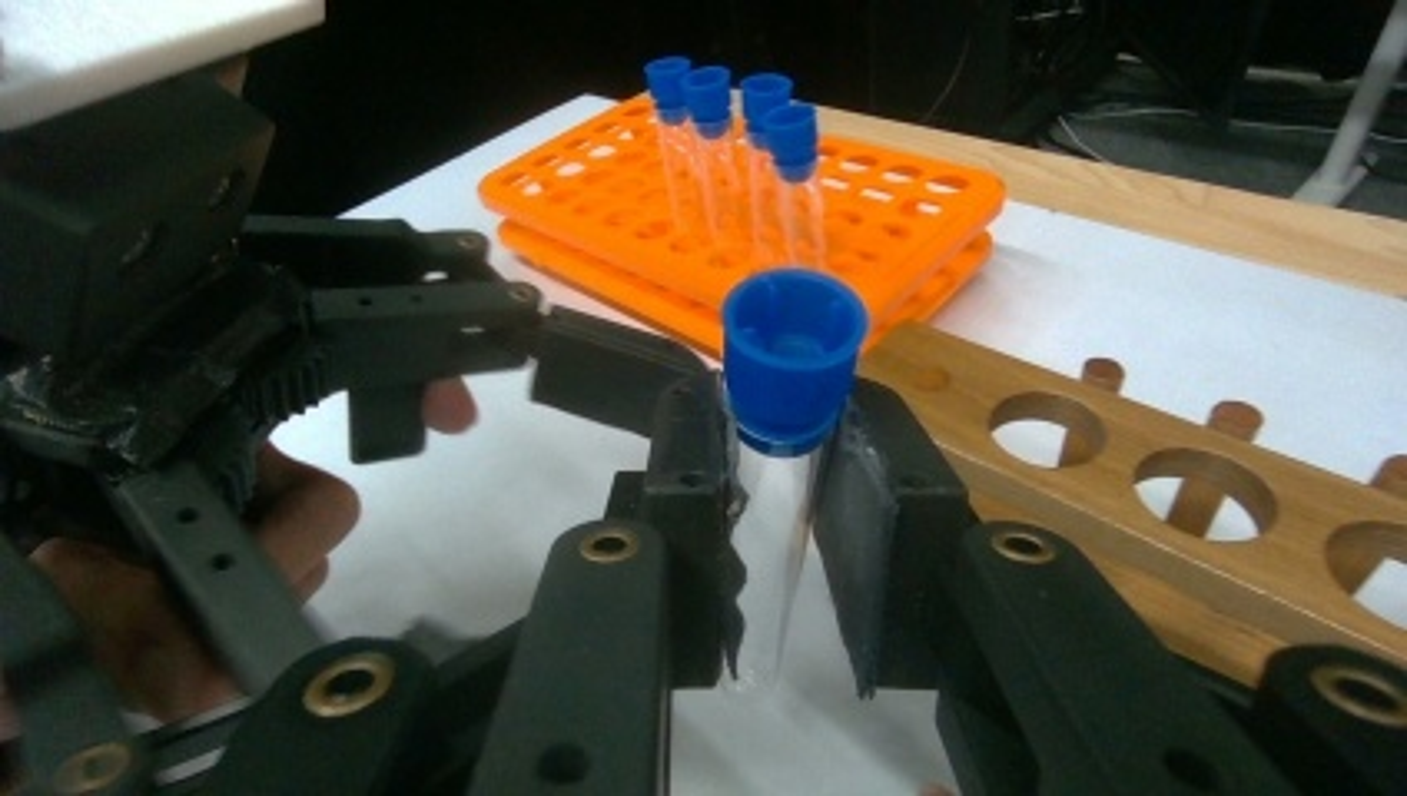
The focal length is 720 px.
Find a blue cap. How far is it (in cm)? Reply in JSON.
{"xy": [794, 313], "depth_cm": 7.3}
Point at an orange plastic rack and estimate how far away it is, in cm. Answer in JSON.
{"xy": [579, 197], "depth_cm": 35.6}
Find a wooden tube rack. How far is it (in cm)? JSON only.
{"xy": [1239, 598], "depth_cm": 12.1}
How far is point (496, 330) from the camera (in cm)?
15.9
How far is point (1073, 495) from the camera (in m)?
0.137
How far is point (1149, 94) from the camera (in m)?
1.780
